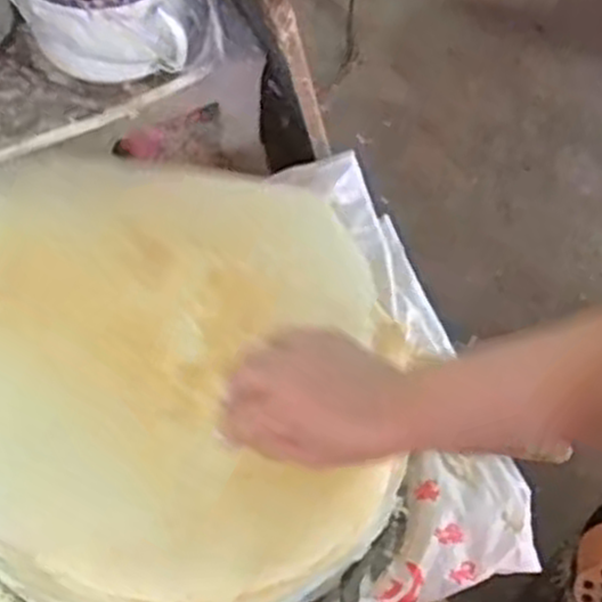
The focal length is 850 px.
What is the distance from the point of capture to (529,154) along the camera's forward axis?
1.81 meters

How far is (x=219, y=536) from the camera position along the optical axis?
607mm

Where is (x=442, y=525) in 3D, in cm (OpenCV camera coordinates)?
(11.9, 18.8, 69.4)

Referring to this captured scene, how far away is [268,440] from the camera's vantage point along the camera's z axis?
20.07 inches

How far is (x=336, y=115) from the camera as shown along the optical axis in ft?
5.61

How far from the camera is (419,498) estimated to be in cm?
69.8

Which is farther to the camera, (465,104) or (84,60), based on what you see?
(465,104)

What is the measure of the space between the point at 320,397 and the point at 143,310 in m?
0.19

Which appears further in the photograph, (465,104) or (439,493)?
(465,104)

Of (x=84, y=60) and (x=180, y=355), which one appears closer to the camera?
(x=180, y=355)

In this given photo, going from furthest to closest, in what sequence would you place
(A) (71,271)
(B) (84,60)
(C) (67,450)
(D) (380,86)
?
(D) (380,86)
(B) (84,60)
(A) (71,271)
(C) (67,450)

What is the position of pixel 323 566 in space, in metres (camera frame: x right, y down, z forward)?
(0.018, 0.207, 0.642)

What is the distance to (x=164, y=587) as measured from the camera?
23.65 inches

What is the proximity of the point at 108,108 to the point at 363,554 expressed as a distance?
43.9cm

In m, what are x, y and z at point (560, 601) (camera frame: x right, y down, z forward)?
(0.341, 0.394, 1.075)

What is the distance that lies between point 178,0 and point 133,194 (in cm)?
16.3

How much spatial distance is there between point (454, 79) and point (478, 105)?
72mm

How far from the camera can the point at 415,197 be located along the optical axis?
67.46 inches

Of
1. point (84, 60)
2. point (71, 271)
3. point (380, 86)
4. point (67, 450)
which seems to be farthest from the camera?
point (380, 86)

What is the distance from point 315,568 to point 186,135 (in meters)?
0.50

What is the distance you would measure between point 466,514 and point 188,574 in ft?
0.80

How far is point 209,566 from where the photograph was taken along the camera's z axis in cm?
60.5

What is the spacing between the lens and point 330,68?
1851 mm
